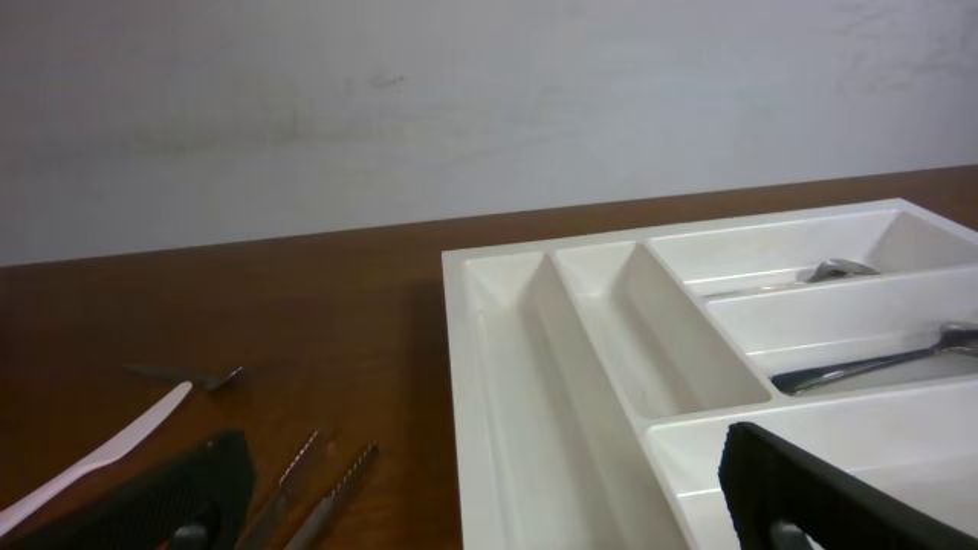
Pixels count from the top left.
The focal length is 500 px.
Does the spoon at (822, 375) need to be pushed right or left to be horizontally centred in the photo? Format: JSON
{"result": "left"}
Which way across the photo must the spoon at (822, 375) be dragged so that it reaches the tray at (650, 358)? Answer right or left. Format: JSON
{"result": "left"}
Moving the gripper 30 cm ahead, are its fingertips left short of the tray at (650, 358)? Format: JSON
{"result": false}
